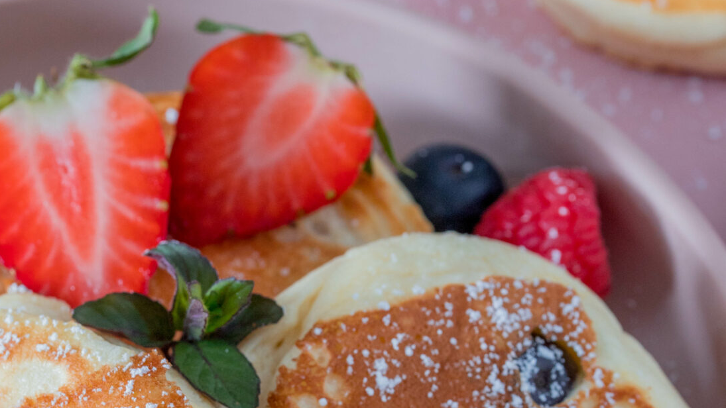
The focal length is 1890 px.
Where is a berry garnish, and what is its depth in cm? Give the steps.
Pixel: (68, 177)
Opposite edges: (73, 55), (76, 303)
Apparent size = sqrt((76 - 73)**2 + (303 - 55)**2) = 248 px
Real size ~ 3.2 cm
Depth = focal length * real size / apparent size = 1890 * 3.2 / 248 = 24.4 cm
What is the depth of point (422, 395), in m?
0.233
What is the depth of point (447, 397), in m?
0.234
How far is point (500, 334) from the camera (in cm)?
23.7
